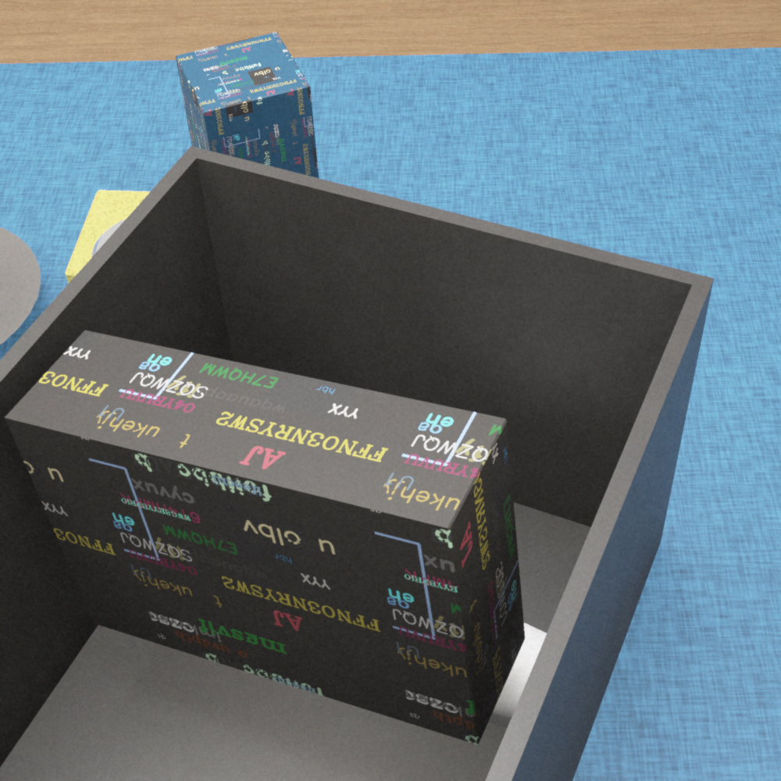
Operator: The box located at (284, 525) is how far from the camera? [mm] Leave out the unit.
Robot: 554
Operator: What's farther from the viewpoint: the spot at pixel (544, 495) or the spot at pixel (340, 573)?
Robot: spot at pixel (544, 495)
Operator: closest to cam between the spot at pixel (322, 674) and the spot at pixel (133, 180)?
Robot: spot at pixel (322, 674)
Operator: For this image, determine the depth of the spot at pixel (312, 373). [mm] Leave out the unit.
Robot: 813
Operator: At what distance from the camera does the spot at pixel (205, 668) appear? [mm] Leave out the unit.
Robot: 745
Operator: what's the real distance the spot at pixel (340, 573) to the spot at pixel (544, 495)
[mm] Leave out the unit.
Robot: 268
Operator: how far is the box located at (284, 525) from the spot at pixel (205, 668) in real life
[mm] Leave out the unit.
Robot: 225
